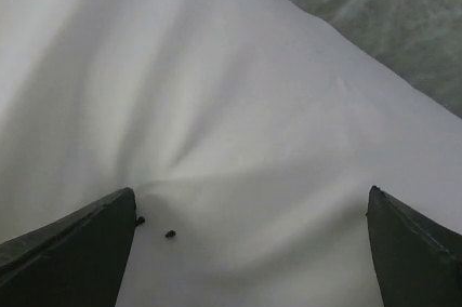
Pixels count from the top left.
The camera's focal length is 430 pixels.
The pillow at (126, 51) sideways from the fingers: how far? Tell me briefly.
About 2 inches to the left.

How far forward, along the gripper's axis, is the pillow at (126, 51) from the tips of the jaws? Tell me briefly.
Around 3 inches to go.

